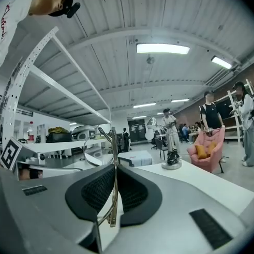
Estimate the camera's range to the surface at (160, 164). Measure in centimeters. approx. 59.5 cm
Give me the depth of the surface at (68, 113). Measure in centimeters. approx. 92.5 cm
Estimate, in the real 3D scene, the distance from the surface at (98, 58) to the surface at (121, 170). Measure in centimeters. approx. 229.7 cm
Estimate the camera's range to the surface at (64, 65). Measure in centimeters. approx. 56.2 cm
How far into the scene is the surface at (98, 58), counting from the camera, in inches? approx. 57.2 in
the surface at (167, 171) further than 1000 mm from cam no
